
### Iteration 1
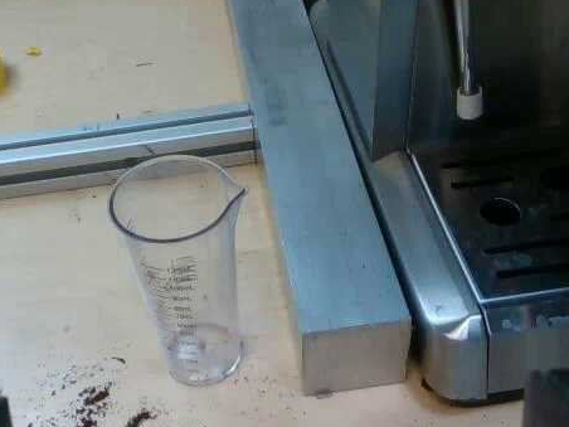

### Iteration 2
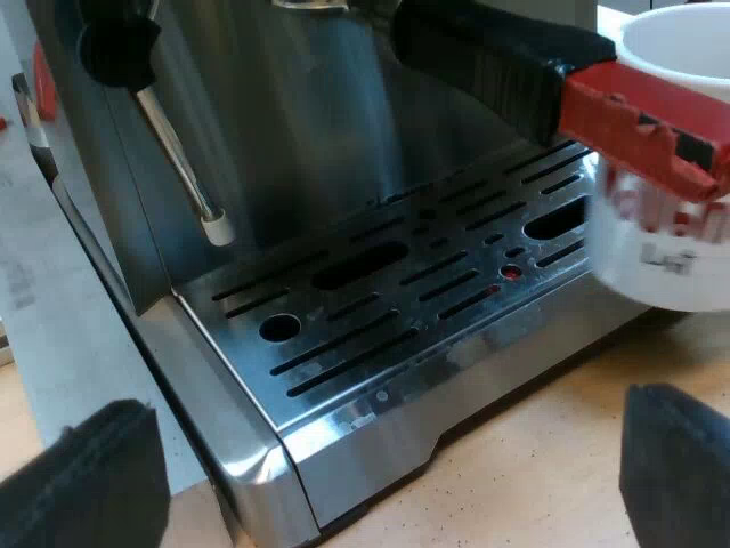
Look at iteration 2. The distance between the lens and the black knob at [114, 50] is 26.9 centimetres.
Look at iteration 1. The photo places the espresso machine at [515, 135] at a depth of 42.8 centimetres.
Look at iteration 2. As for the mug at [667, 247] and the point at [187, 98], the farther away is the point at [187, 98].
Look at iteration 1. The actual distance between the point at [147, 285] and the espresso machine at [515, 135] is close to 22.0 centimetres.
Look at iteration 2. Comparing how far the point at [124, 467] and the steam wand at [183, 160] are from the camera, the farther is the steam wand at [183, 160].
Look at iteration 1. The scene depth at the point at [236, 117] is 50.6 centimetres.
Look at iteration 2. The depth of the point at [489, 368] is 31.0 centimetres.
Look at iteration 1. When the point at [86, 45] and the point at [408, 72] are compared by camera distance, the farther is the point at [86, 45].
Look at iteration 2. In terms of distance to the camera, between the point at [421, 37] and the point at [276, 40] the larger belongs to the point at [276, 40].
